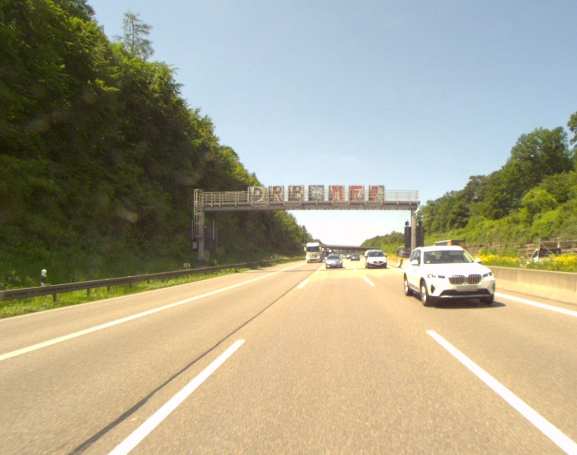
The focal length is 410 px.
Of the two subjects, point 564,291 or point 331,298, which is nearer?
point 564,291

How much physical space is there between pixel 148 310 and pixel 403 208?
29.1 meters

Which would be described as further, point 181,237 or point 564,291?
point 181,237

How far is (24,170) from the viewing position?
84.9ft

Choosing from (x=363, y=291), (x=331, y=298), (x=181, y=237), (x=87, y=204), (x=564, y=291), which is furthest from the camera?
(x=181, y=237)

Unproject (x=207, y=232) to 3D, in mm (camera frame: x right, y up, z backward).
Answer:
(-7427, -592, -40602)

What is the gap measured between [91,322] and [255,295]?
7104mm

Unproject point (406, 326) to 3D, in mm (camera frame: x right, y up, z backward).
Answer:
(2631, -2187, -8705)

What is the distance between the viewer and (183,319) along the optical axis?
11.4 meters

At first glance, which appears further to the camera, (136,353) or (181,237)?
(181,237)

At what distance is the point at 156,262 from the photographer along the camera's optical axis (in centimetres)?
3246

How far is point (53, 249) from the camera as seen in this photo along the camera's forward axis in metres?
25.0

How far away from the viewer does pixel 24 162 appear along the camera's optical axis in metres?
25.9

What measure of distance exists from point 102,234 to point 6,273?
1352 cm

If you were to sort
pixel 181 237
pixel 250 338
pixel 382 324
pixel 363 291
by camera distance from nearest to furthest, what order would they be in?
pixel 250 338, pixel 382 324, pixel 363 291, pixel 181 237

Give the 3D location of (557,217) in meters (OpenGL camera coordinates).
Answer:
(36.94, 1.42, -52.58)

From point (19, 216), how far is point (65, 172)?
23.0ft

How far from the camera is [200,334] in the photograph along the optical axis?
9.11 meters

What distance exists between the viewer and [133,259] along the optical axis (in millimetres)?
29977

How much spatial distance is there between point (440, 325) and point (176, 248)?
33782 mm

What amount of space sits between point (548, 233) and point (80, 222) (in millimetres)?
55751

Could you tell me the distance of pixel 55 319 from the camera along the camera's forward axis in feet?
41.6

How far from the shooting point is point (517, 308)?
10328 millimetres
